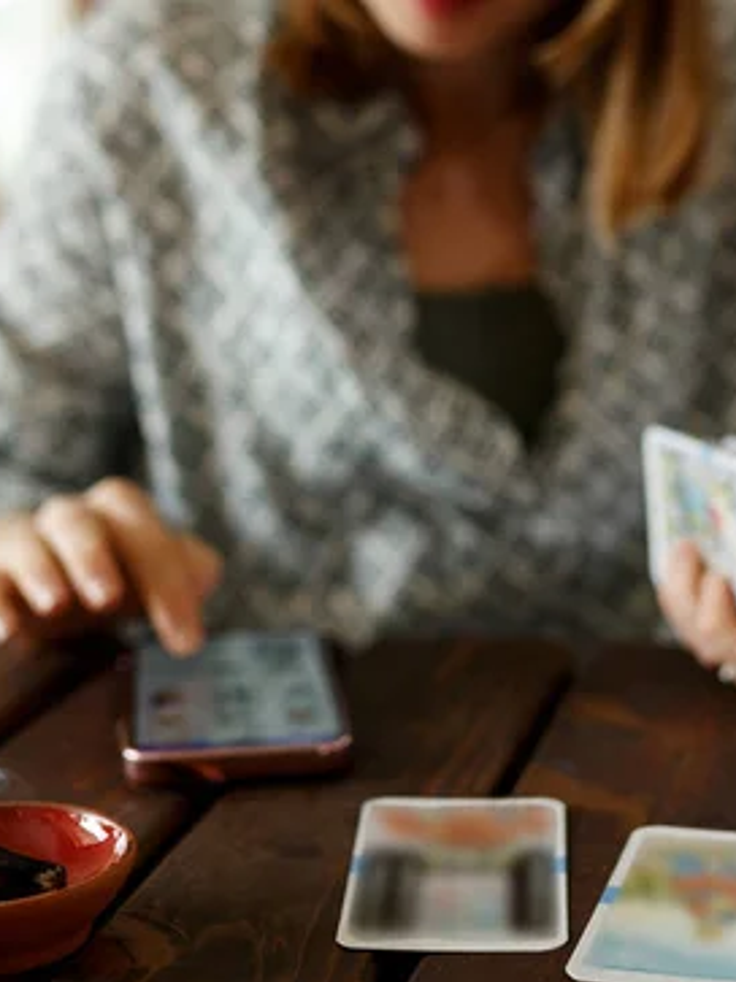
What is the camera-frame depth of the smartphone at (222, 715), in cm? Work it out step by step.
Edge pixels: (121, 741), (350, 720)
Real size across the line of sight: about 11.6 cm
Size in pixels = sqrt((350 - 121)^2 + (741 - 720)^2) = 230 px
Focal length: about 2100 px
Depth = focal length * real size / size in pixels = 2100 * 11.6 / 230 = 105.9 cm
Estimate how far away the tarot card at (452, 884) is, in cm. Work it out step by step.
Edge pixels: (346, 877), (567, 877)
Real size across the line of sight: about 9.2 cm
Size in pixels = 567 - 346 = 221 px
Depth = focal length * real size / size in pixels = 2100 * 9.2 / 221 = 87.4 cm
